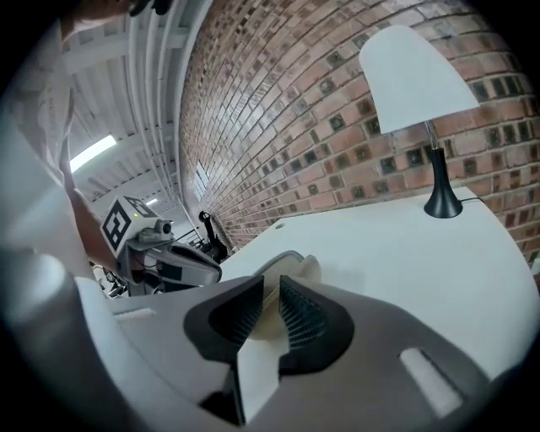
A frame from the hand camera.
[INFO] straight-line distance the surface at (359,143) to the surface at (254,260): 51.1cm
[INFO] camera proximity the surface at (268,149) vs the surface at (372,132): The surface at (372,132)
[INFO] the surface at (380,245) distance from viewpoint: 20.6cm
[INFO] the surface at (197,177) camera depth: 166.5cm
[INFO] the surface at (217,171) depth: 107.9cm
